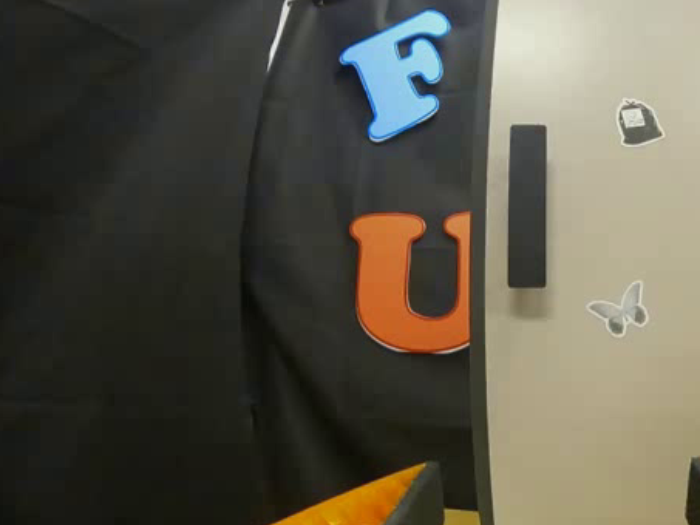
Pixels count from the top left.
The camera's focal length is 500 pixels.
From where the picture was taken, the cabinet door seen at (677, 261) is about 33.9 cm away.
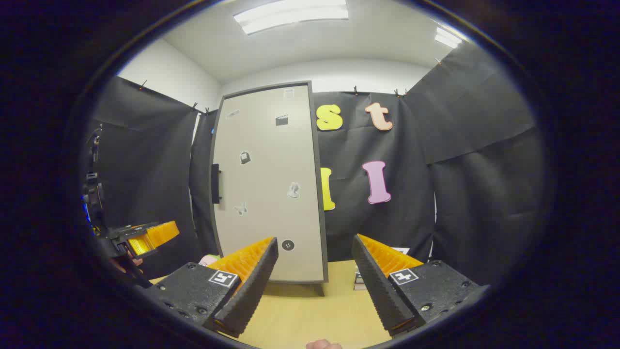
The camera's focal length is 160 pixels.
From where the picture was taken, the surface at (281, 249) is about 44.5 cm away.
